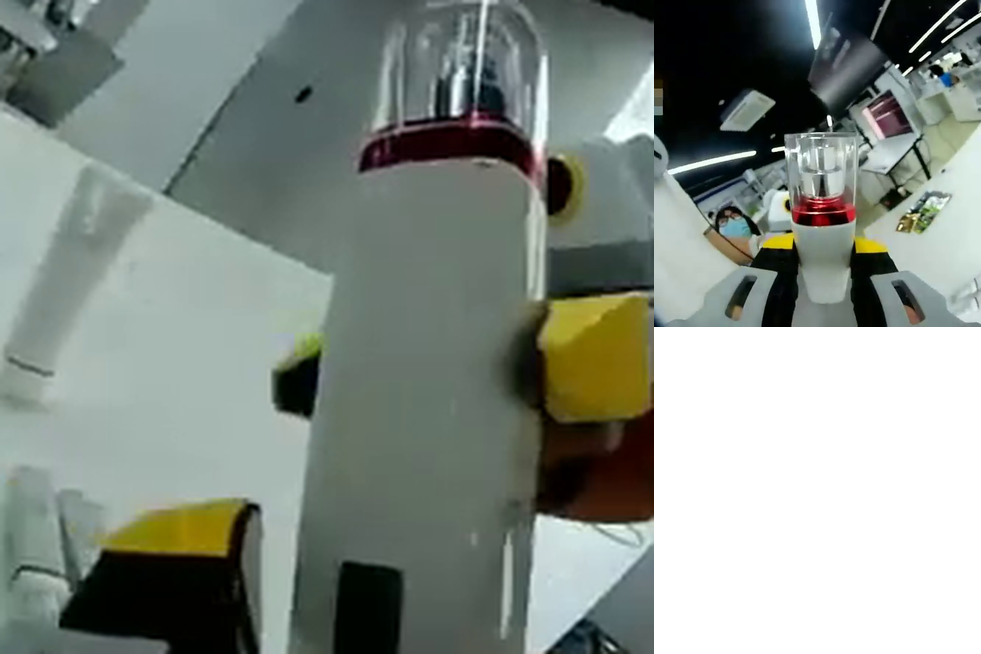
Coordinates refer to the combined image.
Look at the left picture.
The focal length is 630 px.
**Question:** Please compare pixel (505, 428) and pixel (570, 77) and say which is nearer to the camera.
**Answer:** pixel (505, 428)

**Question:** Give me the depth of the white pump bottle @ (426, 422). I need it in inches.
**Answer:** 4.1

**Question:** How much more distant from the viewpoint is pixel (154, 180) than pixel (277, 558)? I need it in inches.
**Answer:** 101.5

